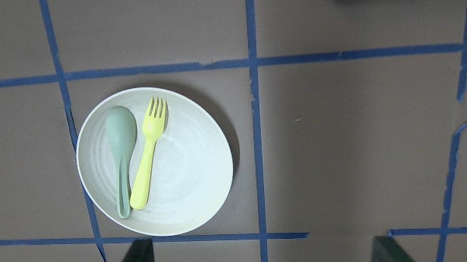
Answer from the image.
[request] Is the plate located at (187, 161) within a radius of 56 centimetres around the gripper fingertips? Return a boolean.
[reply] True
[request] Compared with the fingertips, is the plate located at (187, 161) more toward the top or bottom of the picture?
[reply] Top
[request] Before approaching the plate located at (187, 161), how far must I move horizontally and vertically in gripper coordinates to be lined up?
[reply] Left by 8.1 centimetres / down by 2.9 centimetres
